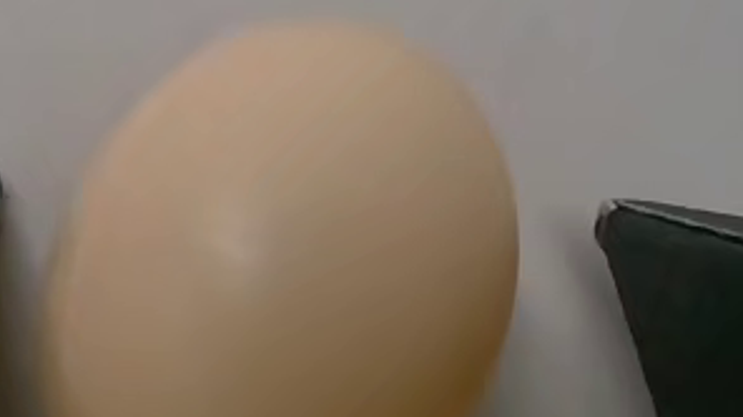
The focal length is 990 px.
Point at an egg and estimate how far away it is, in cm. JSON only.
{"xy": [284, 272], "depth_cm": 7.5}
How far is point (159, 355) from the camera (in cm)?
7.6
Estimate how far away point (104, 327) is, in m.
0.08
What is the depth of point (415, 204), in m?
0.08
